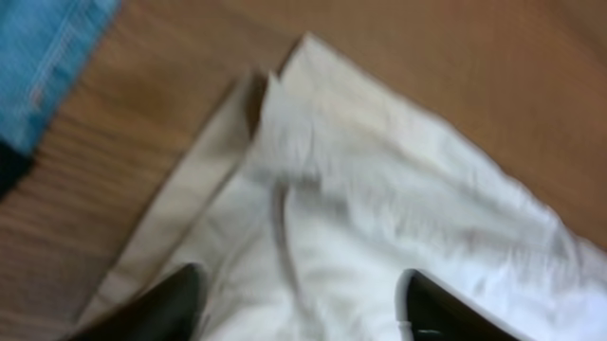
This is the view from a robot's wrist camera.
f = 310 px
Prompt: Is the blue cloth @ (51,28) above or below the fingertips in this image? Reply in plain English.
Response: In the image, the blue cloth @ (51,28) is above the fingertips.

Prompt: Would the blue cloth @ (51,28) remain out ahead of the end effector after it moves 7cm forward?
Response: Yes

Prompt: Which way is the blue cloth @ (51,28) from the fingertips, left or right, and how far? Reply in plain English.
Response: The lateral move that lines the hand up with the blue cloth @ (51,28) is 12.9cm to the left.

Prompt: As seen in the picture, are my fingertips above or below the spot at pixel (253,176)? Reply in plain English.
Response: The fingertips appear below the spot at pixel (253,176) in the picture.

